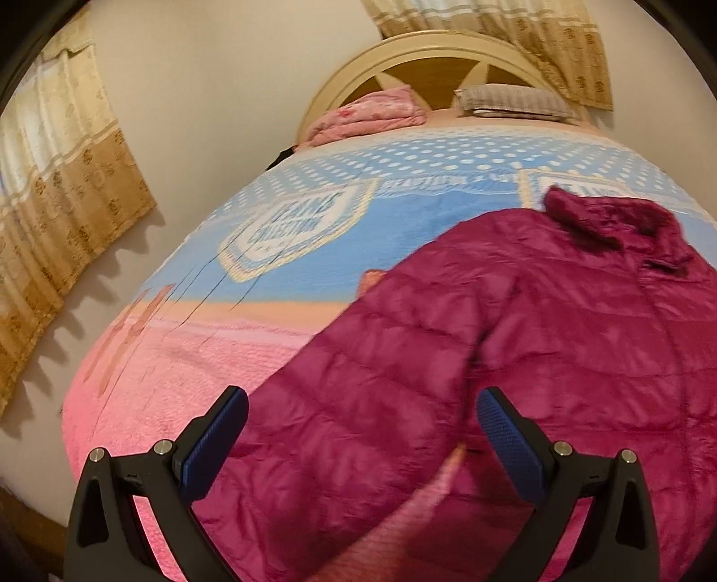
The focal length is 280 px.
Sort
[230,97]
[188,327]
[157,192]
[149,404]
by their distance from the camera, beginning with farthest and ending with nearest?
1. [230,97]
2. [157,192]
3. [188,327]
4. [149,404]

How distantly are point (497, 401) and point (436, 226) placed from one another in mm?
307

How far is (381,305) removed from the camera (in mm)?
238

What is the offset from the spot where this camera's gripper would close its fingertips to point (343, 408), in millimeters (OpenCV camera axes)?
(-12, 37, 59)

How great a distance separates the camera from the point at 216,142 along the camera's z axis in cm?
150.1

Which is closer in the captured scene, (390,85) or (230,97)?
(390,85)

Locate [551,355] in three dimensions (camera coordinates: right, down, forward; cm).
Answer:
(12.7, 3.2, 15.1)

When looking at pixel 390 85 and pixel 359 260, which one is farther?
pixel 390 85

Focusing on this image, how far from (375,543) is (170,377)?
0.999ft

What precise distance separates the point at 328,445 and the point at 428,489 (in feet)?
0.244

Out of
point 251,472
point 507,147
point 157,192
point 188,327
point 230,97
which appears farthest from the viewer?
point 230,97

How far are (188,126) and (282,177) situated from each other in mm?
1209

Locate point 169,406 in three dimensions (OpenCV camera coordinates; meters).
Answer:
(-0.224, 0.115, 0.250)

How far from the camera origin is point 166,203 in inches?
49.29

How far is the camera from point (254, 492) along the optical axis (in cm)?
15.2

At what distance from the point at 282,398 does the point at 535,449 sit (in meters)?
0.182

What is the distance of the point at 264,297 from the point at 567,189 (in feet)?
1.802

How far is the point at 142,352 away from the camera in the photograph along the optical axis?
34.0 cm

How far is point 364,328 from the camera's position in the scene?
8.91 inches

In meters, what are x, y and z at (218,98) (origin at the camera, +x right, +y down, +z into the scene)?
(-1.067, -1.564, 1.391)

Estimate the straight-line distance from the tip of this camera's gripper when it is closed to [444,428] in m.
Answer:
0.070

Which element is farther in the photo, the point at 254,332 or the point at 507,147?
the point at 507,147

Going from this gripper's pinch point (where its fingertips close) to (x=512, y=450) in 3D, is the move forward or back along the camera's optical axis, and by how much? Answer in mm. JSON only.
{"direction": "back", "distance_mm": 58}

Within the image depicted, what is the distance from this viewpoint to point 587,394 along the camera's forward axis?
4.98 inches

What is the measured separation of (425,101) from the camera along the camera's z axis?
1241 millimetres

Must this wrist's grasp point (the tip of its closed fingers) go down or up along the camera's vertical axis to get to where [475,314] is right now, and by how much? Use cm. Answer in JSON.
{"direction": "up", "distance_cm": 3.1}

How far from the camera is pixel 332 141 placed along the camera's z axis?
1106 millimetres
